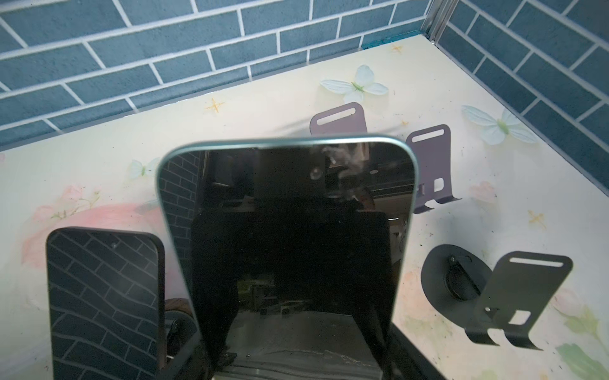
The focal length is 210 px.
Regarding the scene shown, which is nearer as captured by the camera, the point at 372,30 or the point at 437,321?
the point at 437,321

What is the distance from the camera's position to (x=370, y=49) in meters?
0.43

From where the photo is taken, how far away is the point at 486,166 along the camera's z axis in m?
0.31

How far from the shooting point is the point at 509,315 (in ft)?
0.58

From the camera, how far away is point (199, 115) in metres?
0.35

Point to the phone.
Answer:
[286, 230]

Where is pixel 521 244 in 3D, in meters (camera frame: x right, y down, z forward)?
(0.277, 0.041, 0.262)

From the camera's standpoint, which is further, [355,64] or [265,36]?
[355,64]

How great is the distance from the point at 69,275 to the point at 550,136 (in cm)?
63.9

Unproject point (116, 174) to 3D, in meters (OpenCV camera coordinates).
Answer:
(-0.259, -0.045, 0.308)

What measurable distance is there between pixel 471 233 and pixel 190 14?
47.8cm

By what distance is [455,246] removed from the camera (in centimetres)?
26.0

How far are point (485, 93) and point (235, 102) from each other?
43.9cm

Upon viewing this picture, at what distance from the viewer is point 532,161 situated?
12.41 inches

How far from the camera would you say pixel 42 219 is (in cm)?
28.0

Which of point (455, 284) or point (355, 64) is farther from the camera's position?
point (355, 64)

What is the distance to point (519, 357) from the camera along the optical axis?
0.21 m

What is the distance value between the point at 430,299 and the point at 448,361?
0.176 ft
